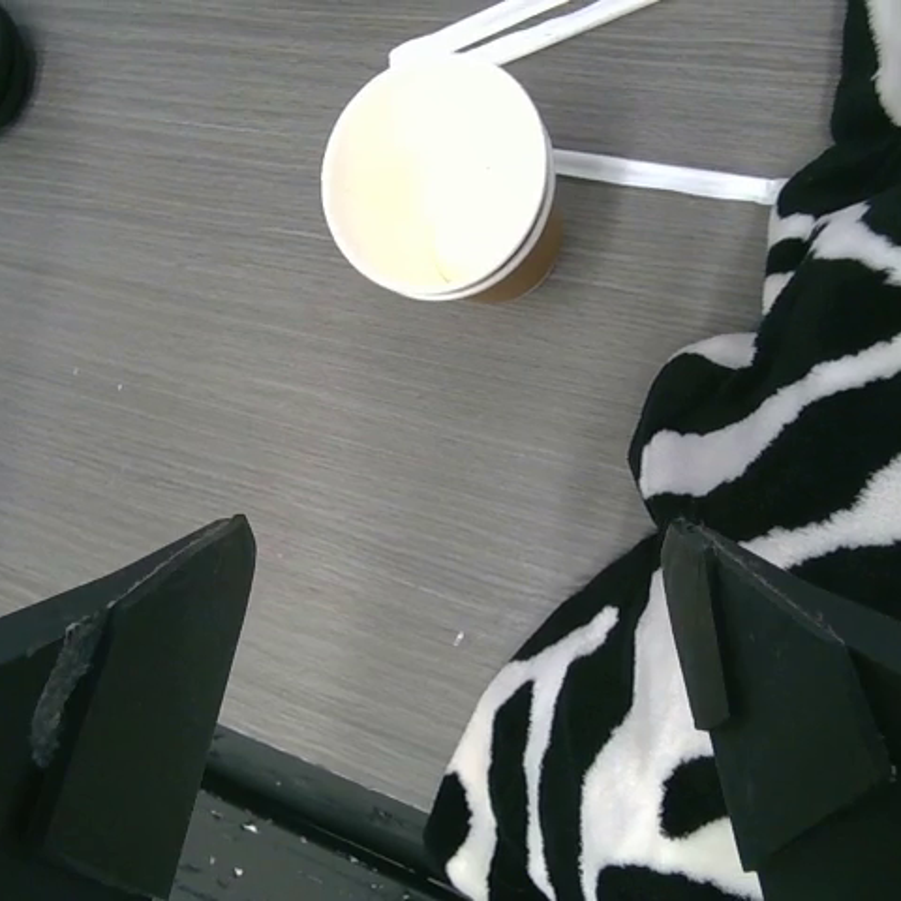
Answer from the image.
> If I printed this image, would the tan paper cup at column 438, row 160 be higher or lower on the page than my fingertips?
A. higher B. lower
A.
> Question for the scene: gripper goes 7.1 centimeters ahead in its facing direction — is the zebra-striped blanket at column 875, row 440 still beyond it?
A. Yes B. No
B.
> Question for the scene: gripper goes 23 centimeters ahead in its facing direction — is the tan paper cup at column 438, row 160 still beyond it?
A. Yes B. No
B.
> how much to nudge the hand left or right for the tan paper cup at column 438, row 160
1.0 centimeters left
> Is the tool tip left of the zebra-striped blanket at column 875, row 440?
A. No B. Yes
B.
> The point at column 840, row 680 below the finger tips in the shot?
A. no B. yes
B.
